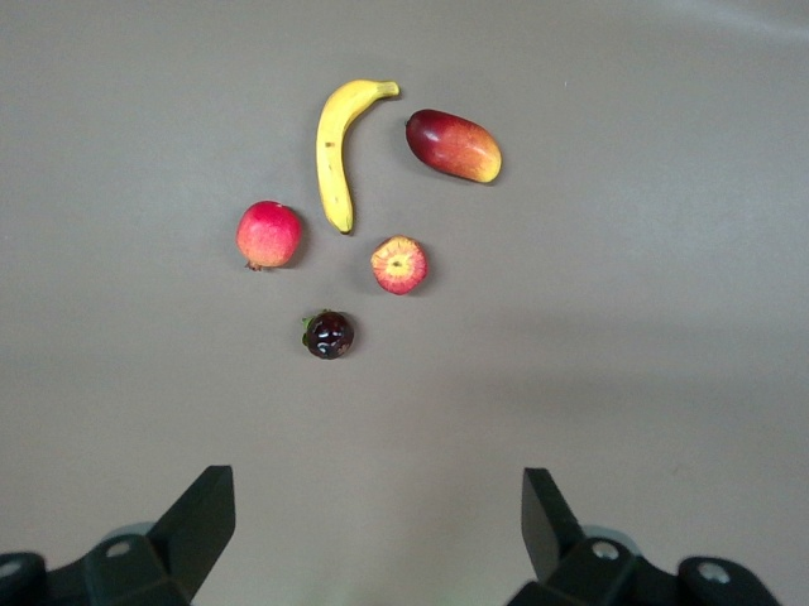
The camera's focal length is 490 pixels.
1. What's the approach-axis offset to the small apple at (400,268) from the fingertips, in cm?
roughly 41.6 centimeters
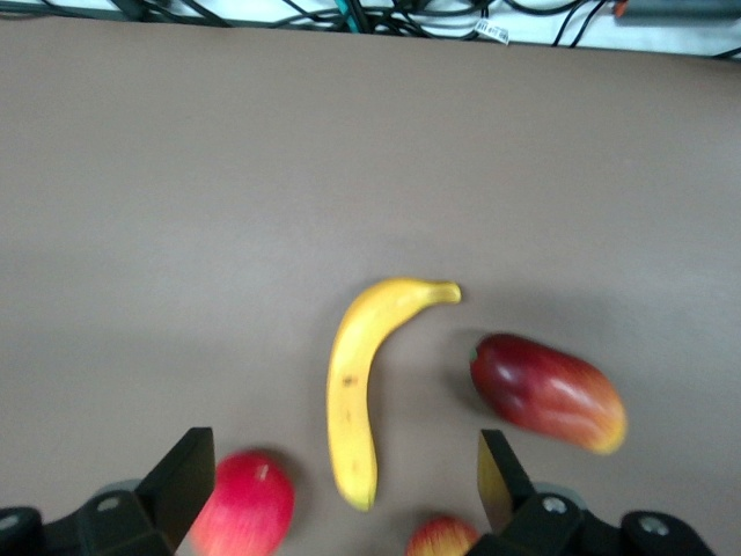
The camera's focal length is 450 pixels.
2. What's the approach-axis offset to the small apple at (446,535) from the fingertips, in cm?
roughly 15.9 centimeters
